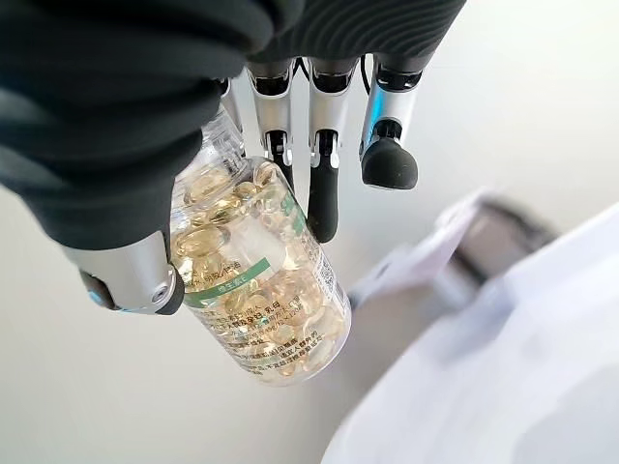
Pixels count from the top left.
Measured from the camera, point (284, 322) is 11.1 centimetres away.
Relative to the camera, point (233, 278) sits at a depth of 10.1 centimetres.
Point (245, 261) has a depth from the camera of 10.1 centimetres.
Straight-line distance, point (235, 223) to point (284, 322): 4.2 centimetres.
From the viewpoint of this photo, point (235, 223) is 9.8 centimetres away.
From point (245, 261) to point (233, 278) it is 0.7 centimetres.
From where the picture was taken, point (269, 283) is about 10.5 centimetres away.
A straight line from point (261, 245) to point (204, 278) would be 2.2 centimetres long.
